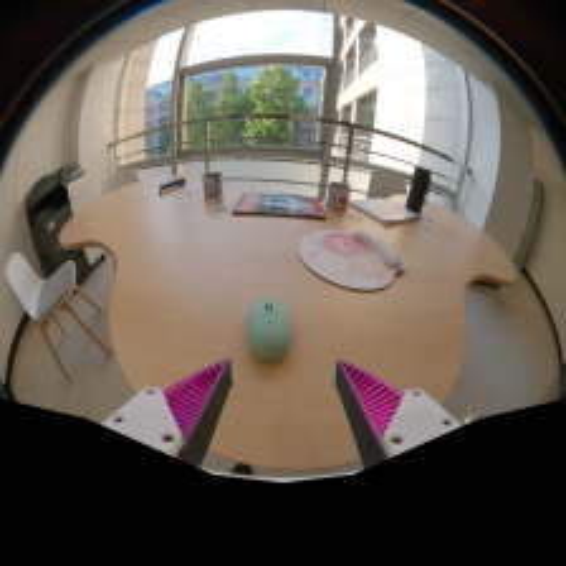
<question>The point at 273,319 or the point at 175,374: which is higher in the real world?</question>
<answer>the point at 273,319</answer>
